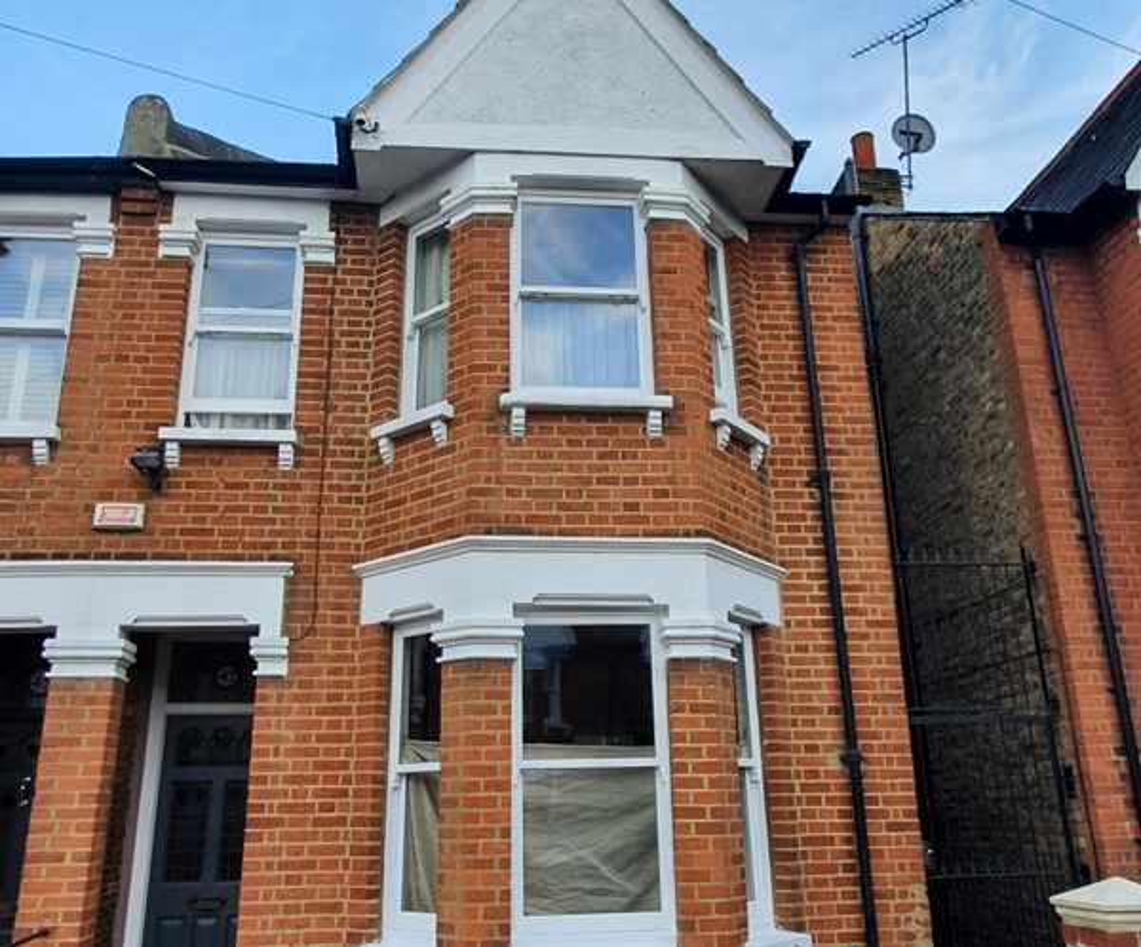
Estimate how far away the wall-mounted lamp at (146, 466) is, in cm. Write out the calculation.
Edges: (153, 446), (153, 492)
Actual size ~ 31.7 cm
Apparent size = 492 - 446 = 46 px
Focal length ~ 950 px
Depth = focal length * actual size / apparent size = 950 * 31.7 / 46 = 654.7 cm
